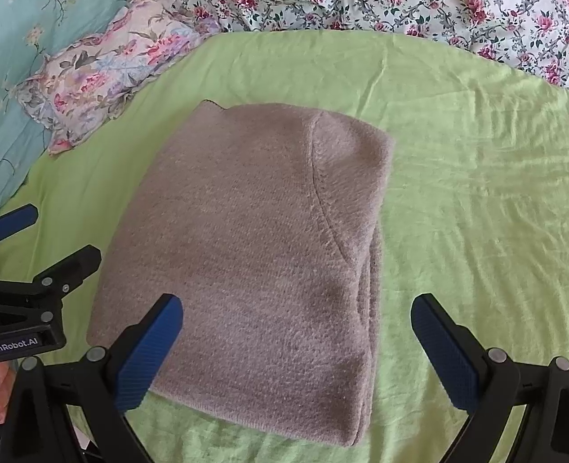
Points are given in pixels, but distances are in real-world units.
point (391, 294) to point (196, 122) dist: 0.27 meters
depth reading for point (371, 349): 0.17 meters
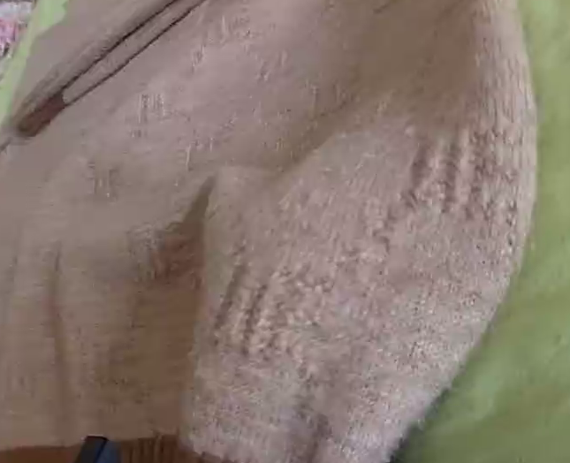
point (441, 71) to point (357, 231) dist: 0.05 meters
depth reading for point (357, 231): 0.10 meters
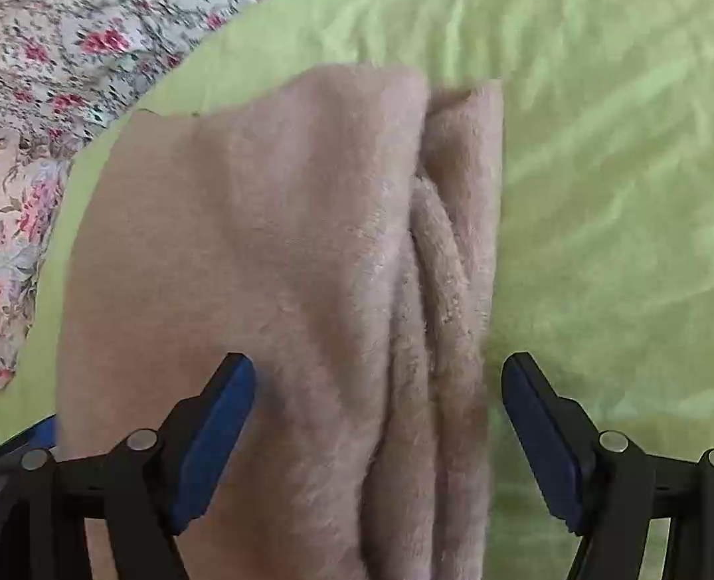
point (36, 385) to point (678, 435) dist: 0.62 meters
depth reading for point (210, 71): 0.31 meters
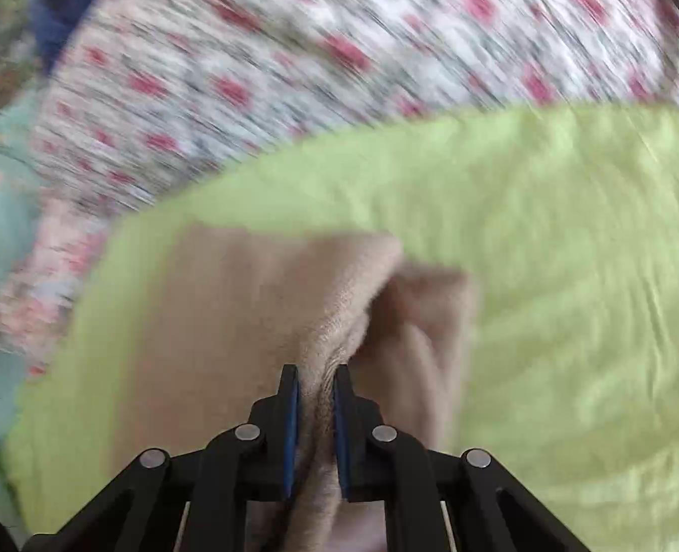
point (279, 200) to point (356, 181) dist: 0.08 meters
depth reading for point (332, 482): 0.09 meters
